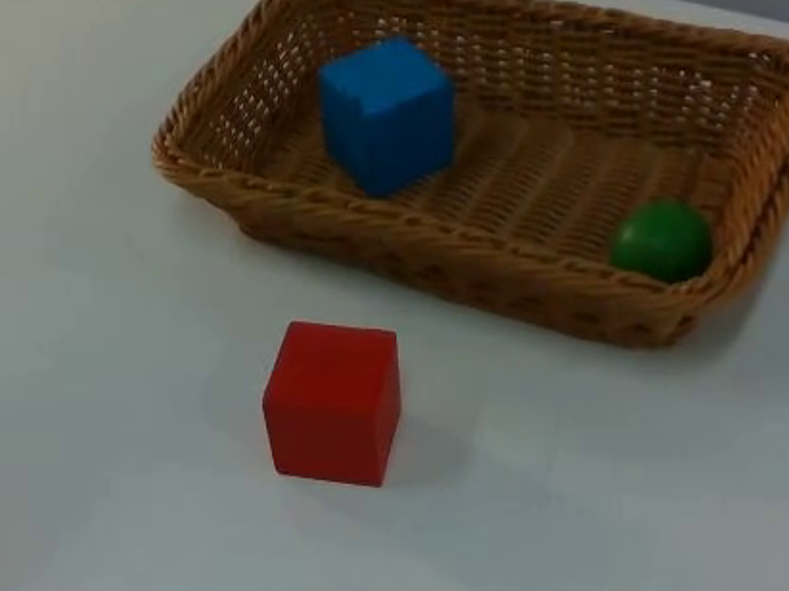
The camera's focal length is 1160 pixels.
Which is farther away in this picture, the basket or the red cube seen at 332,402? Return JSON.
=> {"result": "basket"}
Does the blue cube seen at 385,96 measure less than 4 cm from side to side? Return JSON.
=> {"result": false}
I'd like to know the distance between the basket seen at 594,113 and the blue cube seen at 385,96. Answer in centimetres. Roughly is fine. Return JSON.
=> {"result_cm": 12}
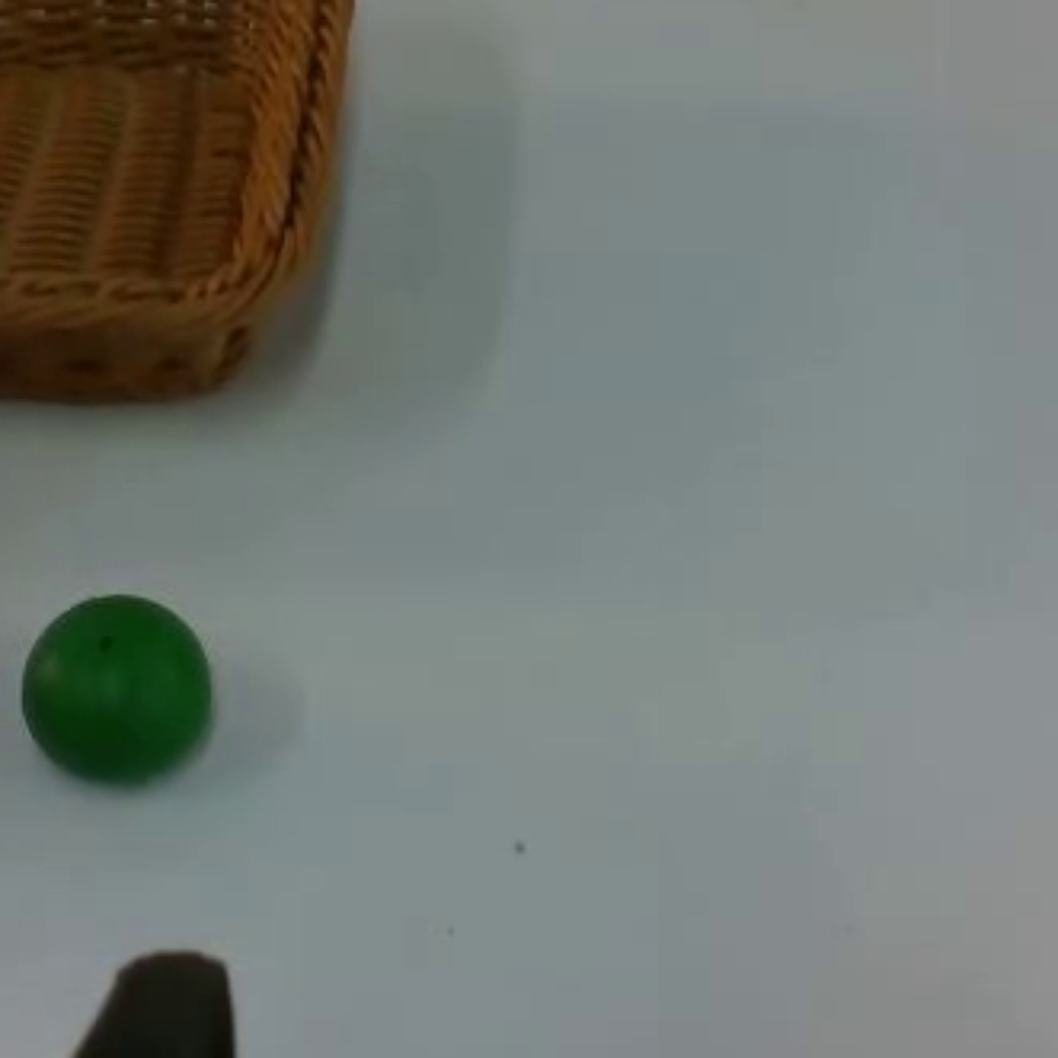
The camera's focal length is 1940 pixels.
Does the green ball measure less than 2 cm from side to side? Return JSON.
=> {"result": false}
